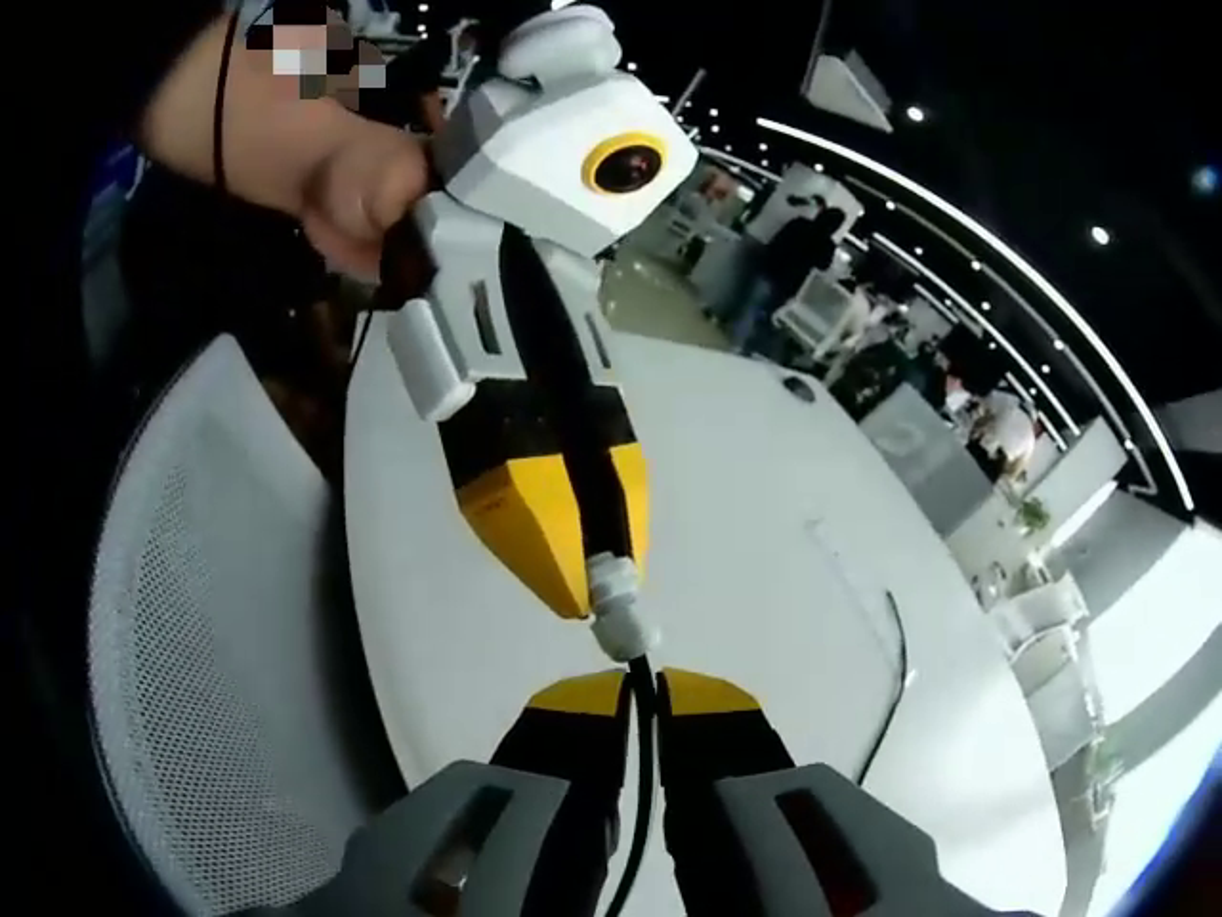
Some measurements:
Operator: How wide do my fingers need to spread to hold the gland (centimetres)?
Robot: approximately 1.5 cm
